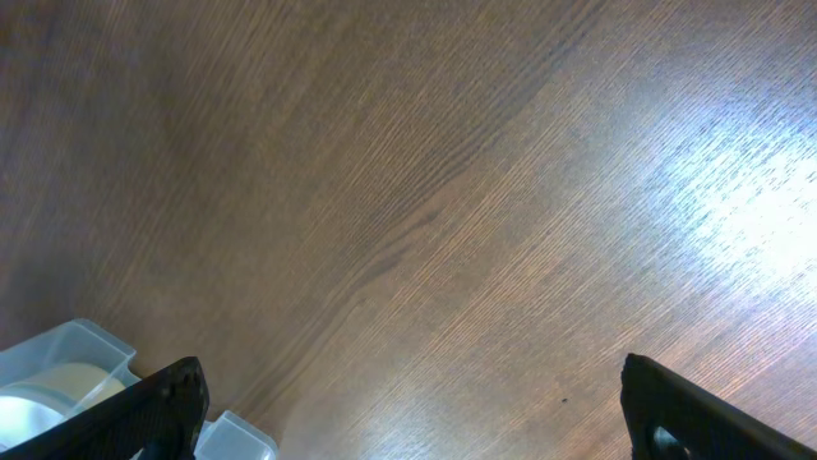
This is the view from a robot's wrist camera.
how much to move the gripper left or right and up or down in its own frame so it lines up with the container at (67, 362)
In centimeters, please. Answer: left: 31.5, down: 20.0
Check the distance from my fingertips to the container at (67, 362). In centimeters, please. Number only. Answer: 43.4
